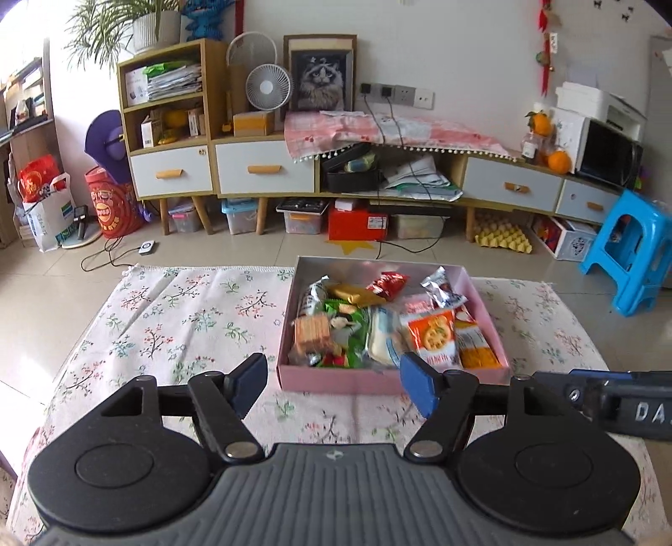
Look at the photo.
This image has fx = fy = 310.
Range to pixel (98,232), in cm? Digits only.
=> 126
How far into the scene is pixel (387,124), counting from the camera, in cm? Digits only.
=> 101
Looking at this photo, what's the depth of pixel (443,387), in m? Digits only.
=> 0.10
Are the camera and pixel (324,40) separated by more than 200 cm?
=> no
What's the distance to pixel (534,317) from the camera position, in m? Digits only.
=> 0.43
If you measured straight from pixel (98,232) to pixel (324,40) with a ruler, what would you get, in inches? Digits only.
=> 55
